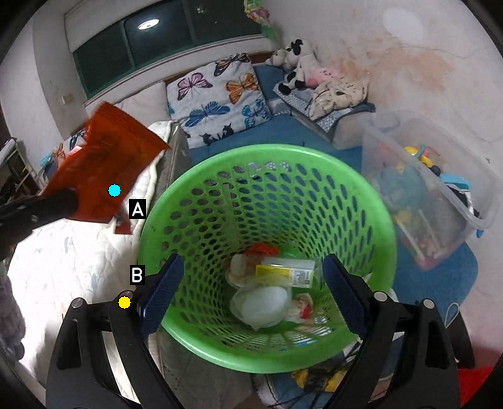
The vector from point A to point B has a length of 0.086 metres.
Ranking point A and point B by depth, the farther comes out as point A.
